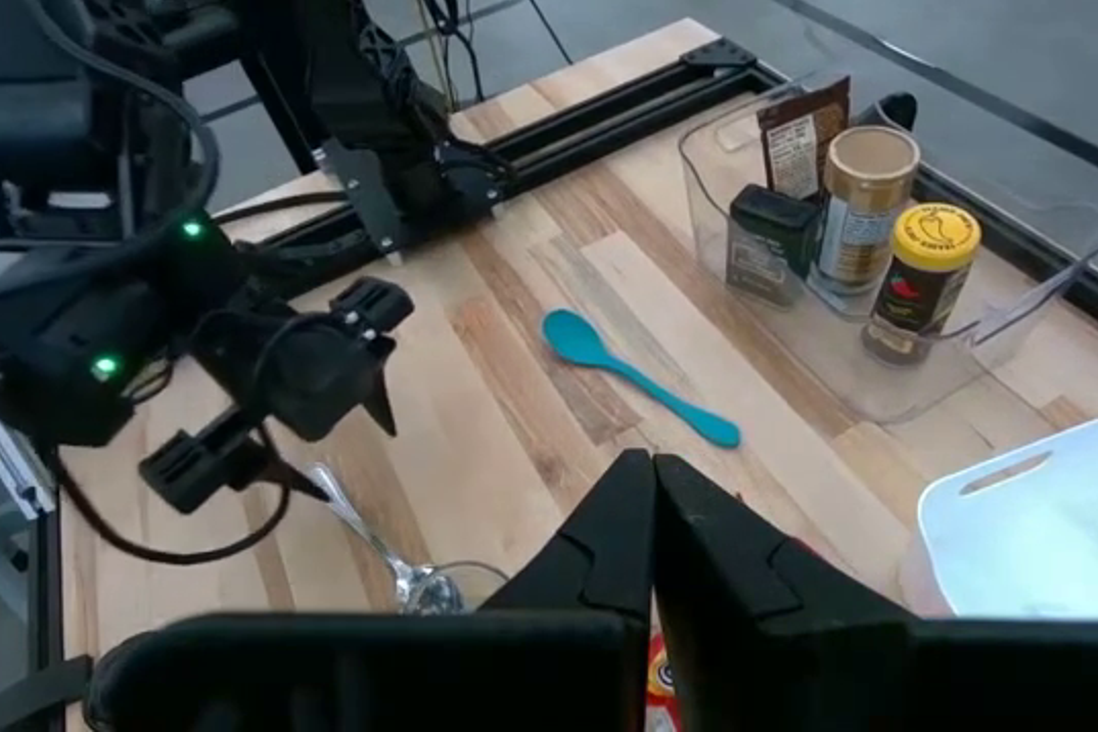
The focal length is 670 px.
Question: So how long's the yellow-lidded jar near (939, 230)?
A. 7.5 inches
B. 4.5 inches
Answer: B.

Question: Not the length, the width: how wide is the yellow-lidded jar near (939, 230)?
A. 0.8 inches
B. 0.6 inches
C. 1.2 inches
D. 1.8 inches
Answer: D.

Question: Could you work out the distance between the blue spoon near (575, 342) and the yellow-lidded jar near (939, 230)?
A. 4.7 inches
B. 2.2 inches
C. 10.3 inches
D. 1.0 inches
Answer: C.

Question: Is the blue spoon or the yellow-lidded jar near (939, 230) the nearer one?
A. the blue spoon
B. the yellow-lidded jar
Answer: B.

